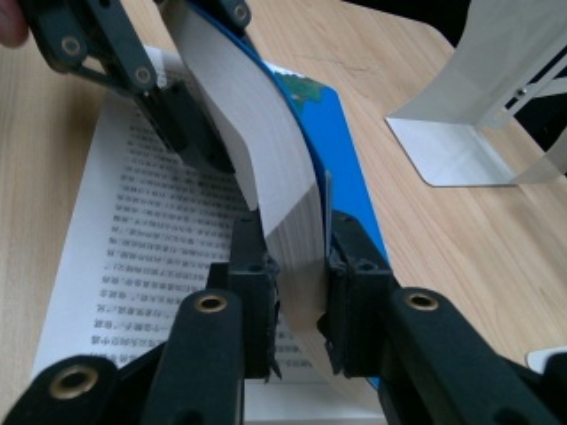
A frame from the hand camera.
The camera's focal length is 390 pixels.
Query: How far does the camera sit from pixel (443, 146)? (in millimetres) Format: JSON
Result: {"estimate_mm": 389}
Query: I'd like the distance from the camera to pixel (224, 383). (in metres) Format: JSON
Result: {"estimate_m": 0.051}
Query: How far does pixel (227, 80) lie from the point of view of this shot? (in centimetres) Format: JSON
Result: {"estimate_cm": 11.8}
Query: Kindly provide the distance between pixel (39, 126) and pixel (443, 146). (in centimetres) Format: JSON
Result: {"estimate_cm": 34.6}
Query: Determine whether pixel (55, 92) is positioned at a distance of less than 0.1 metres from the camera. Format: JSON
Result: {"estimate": false}
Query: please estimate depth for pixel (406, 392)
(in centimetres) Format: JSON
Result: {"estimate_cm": 7.3}
